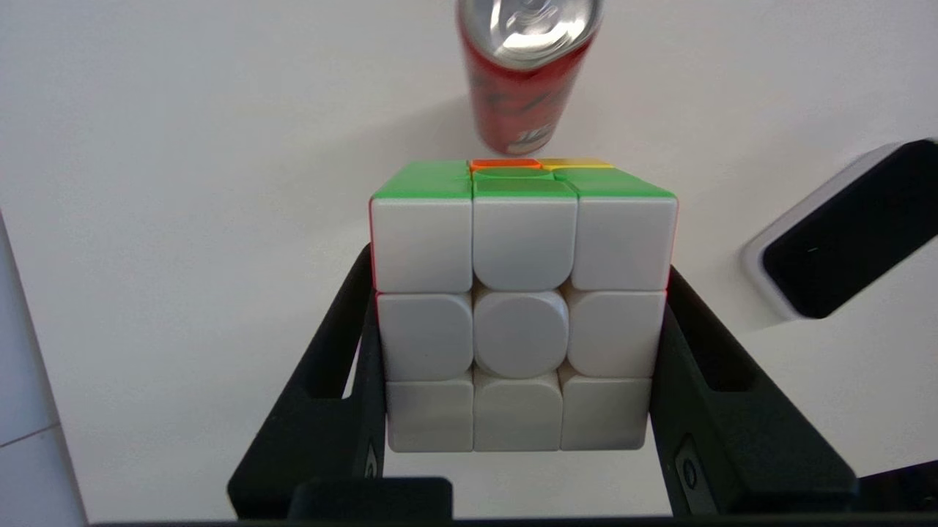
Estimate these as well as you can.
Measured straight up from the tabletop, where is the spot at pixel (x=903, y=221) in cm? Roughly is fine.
Roughly 3 centimetres
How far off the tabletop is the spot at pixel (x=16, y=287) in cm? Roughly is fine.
Roughly 0 centimetres
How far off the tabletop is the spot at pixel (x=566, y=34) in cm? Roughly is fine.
Roughly 15 centimetres
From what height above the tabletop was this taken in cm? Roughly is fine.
Roughly 33 centimetres
